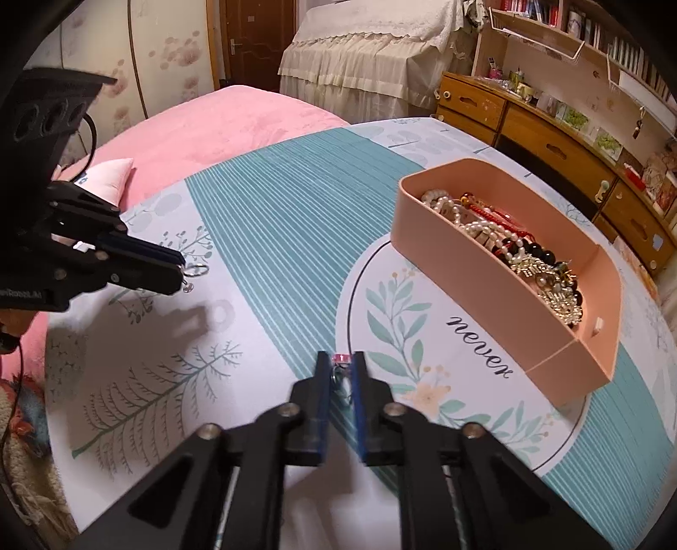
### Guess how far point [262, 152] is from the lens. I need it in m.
0.279 m, roughly.

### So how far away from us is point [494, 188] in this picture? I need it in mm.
The camera is 199 mm from point [494, 188].

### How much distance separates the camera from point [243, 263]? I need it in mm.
Its depth is about 172 mm.

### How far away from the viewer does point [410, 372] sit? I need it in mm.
Approximately 130 mm.

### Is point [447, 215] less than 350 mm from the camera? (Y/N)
Y

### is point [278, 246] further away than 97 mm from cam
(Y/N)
Y

